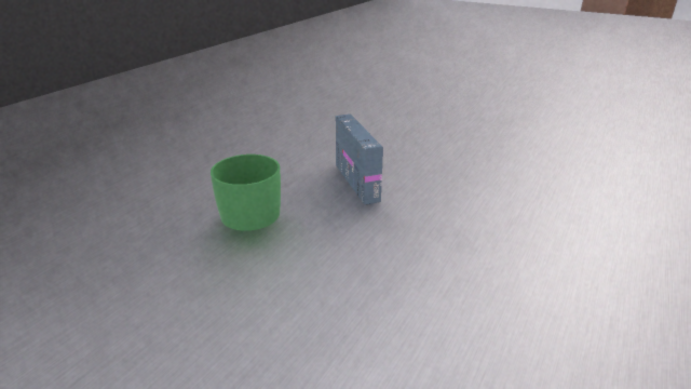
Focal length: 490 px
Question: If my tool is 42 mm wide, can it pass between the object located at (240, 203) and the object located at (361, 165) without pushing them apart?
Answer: yes

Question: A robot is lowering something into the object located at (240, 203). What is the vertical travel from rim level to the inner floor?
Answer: 38 mm

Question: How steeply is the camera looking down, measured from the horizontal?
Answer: 30°

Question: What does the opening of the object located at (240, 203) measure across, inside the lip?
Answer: 56 mm

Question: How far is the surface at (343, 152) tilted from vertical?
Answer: 0°

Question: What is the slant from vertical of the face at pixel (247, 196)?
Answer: 2°

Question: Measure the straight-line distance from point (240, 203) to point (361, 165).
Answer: 115 mm

